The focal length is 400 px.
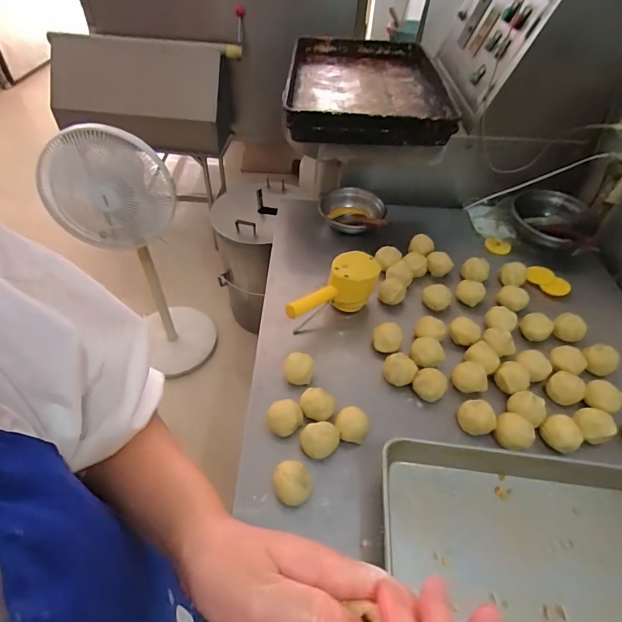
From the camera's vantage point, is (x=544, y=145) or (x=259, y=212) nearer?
(x=544, y=145)

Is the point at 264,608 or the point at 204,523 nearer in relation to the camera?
the point at 264,608

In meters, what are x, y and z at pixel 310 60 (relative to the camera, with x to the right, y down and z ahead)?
(-0.002, -0.824, 1.319)

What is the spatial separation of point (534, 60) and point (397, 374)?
794 mm

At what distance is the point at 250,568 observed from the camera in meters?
0.208

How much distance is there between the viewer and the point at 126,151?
3.414 ft

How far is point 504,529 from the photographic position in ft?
1.812

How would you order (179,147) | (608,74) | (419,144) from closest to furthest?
(419,144) → (608,74) → (179,147)

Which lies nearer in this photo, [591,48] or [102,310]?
[102,310]

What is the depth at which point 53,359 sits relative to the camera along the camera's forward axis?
25.7cm

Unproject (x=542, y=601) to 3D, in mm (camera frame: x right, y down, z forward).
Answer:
(283, 355, 501)

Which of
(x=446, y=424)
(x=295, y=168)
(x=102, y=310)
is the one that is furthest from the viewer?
(x=295, y=168)

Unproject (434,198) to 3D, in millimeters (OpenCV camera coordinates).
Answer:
(353, -322, 1157)

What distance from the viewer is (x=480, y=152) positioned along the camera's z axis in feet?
3.389

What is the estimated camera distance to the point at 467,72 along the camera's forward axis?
44.10 inches

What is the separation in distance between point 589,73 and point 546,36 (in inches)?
12.21

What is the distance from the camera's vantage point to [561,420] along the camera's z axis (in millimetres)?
647

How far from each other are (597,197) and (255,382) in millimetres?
957

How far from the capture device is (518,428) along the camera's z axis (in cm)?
63.7

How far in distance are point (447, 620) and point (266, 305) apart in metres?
0.669

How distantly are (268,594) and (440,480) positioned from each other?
1.462ft

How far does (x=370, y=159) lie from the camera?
3.381ft

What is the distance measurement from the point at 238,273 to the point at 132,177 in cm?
71.9
